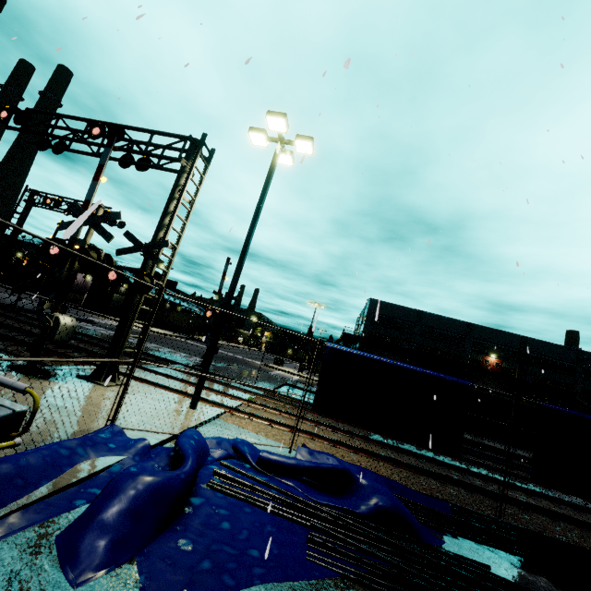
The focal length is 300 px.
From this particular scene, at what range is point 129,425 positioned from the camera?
653cm

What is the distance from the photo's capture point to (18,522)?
327 cm

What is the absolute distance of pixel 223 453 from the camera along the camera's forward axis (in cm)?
640

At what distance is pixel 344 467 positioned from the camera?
248 inches

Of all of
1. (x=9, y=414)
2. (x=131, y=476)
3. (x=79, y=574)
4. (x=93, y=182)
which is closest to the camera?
(x=9, y=414)

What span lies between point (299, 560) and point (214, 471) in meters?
2.00

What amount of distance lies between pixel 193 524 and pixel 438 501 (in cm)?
601

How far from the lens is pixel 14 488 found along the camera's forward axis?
3498 mm

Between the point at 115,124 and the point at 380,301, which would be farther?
the point at 380,301

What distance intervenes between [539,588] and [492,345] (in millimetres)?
50205

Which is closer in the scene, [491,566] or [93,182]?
[491,566]

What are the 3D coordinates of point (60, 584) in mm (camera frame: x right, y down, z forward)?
(-2203, 2713, 2770)

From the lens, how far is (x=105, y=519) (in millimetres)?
3352

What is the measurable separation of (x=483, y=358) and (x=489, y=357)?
3.26 feet

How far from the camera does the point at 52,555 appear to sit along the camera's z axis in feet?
9.99

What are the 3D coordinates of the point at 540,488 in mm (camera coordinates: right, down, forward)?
(10105, 7936, 12180)

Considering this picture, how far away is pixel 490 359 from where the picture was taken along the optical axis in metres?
46.5

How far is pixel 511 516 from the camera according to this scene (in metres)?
7.92

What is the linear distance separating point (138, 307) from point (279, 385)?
45.2 ft

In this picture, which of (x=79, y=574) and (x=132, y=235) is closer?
(x=79, y=574)

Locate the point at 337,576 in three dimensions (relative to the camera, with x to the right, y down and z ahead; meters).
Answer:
(0.56, 3.74, 3.93)

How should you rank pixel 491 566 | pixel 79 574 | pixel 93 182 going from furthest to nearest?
pixel 93 182
pixel 491 566
pixel 79 574

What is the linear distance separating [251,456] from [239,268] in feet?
18.7
